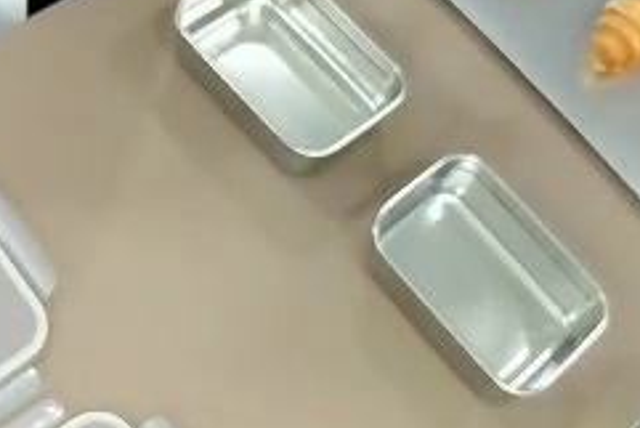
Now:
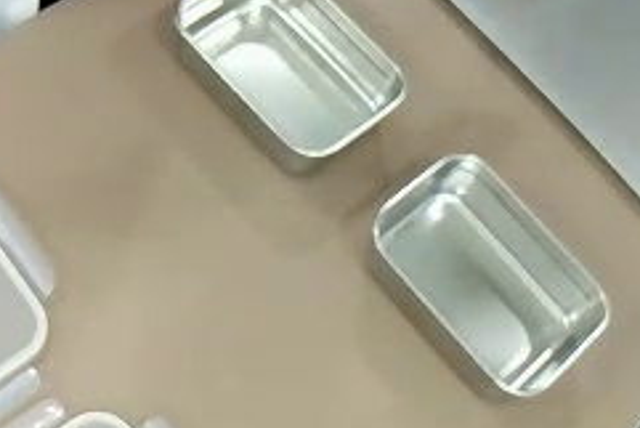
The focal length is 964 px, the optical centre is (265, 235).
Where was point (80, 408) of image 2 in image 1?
[81, 407]
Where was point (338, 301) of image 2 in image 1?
[338, 301]
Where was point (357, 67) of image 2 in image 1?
[356, 67]
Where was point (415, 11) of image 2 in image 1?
[414, 12]
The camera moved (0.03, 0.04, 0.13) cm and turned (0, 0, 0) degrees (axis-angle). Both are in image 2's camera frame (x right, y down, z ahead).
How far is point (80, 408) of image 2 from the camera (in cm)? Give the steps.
In image 1: (81, 407)
Lens distortion: small
Without the rotation = (81, 407) rotated by (0, 0, 0) degrees = (81, 407)
Disparity in x = 81 - 80 = 1 px, too small to triangulate
Depth ~ 68.3 cm
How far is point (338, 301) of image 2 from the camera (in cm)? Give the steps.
In image 1: (338, 301)
Lens distortion: small
Without the rotation = (338, 301) rotated by (0, 0, 0) degrees = (338, 301)
Disparity in x = 338 - 338 = 0 px, too small to triangulate
Depth ~ 75.4 cm
